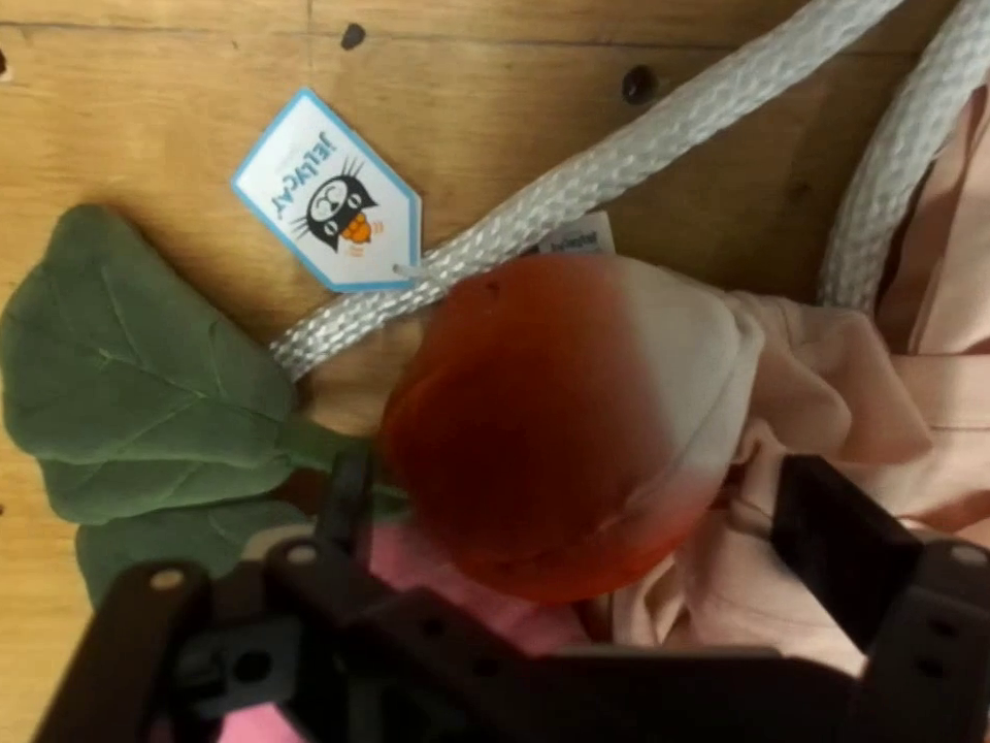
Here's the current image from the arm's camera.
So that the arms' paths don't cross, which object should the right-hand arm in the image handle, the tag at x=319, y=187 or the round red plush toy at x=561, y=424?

The round red plush toy.

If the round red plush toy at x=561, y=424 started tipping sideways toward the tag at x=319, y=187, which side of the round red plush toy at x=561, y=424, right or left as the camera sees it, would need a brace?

Left.

